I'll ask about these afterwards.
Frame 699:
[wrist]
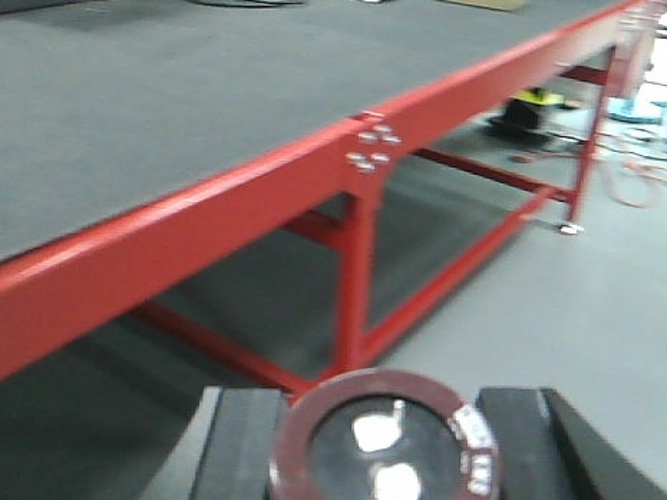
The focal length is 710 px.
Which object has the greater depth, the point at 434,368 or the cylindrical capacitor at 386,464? The farther one is the point at 434,368.
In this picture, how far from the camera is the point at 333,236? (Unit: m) Maybe 1.34 meters.
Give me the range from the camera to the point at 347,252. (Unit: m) Roughly 1.31 meters.
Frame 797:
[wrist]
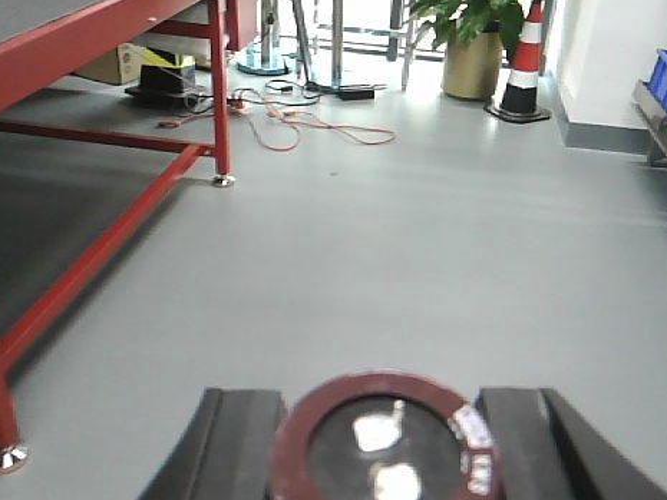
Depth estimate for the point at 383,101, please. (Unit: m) Looks like 3.36 meters.
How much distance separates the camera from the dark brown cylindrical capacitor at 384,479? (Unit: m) I'd say 0.09 meters.
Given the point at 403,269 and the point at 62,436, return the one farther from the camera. The point at 403,269 is more distant.
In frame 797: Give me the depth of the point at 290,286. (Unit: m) I'd estimate 2.05 meters.
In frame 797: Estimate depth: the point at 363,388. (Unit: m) It's about 0.10 meters away.
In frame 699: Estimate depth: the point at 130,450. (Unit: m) Its depth is about 1.55 meters.
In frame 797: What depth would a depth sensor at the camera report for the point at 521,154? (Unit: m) Estimated at 2.89 meters.
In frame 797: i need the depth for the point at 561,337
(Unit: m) That's 1.89 meters.
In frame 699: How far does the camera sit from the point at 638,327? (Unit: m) 1.99 meters.
